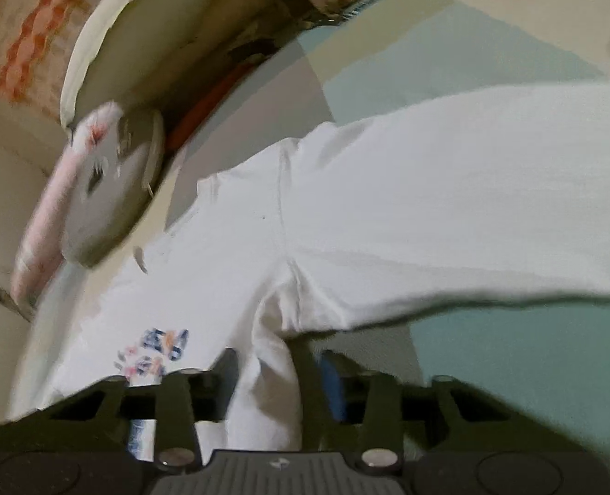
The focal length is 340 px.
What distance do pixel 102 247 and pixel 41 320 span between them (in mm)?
666

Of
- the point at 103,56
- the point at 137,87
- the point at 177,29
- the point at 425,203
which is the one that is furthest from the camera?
the point at 137,87

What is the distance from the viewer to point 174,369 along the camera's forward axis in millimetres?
226

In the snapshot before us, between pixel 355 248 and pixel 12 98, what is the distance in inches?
120.82

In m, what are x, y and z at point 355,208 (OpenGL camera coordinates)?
(0.028, 0.022, -0.188)

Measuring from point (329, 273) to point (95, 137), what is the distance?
0.732 metres

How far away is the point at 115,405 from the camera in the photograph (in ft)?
0.225

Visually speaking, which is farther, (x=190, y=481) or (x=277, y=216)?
(x=277, y=216)

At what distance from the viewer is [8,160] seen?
180.3cm

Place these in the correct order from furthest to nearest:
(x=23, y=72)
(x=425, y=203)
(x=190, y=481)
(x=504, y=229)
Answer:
1. (x=23, y=72)
2. (x=425, y=203)
3. (x=504, y=229)
4. (x=190, y=481)

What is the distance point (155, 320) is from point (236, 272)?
11.6 centimetres

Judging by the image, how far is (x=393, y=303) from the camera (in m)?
0.138

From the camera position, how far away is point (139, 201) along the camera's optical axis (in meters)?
0.495

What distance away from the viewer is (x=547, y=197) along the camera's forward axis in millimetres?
113

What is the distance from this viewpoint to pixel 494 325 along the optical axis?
0.370ft

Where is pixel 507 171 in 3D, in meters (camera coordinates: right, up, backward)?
(0.092, 0.036, -0.132)

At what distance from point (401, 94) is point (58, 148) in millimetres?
2946

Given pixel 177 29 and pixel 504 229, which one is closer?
pixel 504 229

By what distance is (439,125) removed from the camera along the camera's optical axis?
176 millimetres

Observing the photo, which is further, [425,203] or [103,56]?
[103,56]

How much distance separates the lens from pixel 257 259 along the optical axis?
223 mm

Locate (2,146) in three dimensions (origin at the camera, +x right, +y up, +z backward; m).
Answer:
(-2.300, 0.866, -1.784)

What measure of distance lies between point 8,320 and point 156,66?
1813 mm
